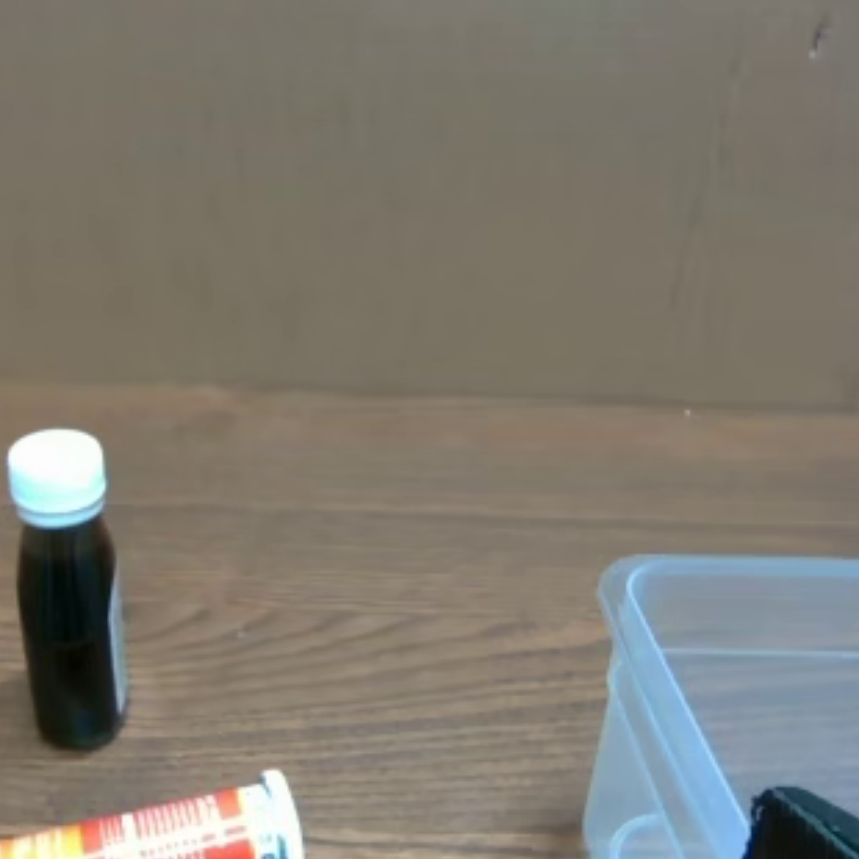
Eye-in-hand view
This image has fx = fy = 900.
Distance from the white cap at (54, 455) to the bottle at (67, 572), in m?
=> Around 0.038m.
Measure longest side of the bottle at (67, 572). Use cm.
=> 11.6cm end to end.
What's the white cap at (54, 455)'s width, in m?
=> Just about 0.029m.
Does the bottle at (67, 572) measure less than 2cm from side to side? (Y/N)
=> N
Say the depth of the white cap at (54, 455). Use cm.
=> It's roughly 28.5cm from the lens.
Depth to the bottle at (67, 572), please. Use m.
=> Maybe 0.290m.
